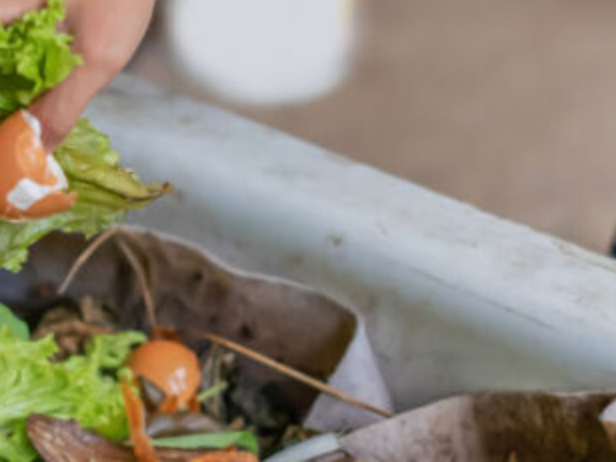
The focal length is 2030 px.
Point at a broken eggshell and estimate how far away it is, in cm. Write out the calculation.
Pixel: (21, 173)
Edges: (3, 121), (39, 219)
Size in the image = √((39 − 3)² + (219 − 121)²) = 104 px
Actual size ≈ 5.1 cm
Depth = focal length × actual size ÷ size in the image = 2030 × 5.1 ÷ 104 = 99.5 cm
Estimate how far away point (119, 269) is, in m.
1.205
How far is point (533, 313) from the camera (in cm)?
106.0
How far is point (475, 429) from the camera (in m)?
1.075
